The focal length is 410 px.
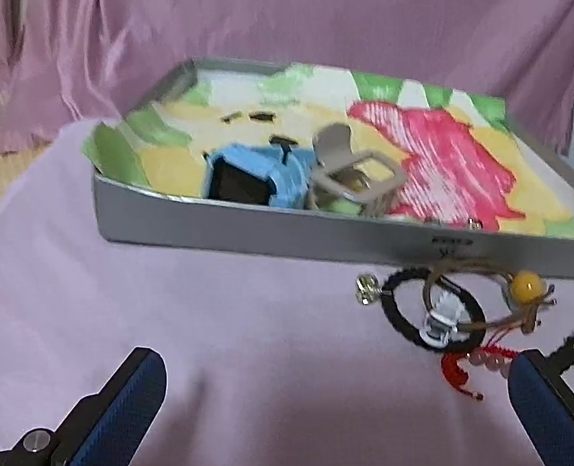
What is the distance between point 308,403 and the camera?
0.147m

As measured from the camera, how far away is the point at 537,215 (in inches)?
11.13

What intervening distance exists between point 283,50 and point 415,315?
87.7 centimetres

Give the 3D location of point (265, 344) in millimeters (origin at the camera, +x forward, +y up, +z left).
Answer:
(167, -46, 9)

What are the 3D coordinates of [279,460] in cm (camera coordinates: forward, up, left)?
(12.7, -7.8, 0.4)

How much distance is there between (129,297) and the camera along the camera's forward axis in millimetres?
176

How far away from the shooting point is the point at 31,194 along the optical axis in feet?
0.735

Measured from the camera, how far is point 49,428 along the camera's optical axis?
11.9 cm

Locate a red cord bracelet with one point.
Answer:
[469, 364]

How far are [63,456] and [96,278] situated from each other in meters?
0.130

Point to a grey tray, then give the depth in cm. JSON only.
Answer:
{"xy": [363, 241], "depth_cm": 19.8}

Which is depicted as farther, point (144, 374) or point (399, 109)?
point (399, 109)

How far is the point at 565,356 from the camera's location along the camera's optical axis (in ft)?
0.555

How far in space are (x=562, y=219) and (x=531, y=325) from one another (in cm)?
14.9

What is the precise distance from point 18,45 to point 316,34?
954mm

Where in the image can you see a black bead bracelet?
[398, 315]

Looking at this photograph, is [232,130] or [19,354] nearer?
[19,354]

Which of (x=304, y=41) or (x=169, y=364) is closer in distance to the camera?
(x=169, y=364)

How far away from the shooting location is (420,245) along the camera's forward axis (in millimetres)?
200

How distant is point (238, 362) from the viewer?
0.518 feet
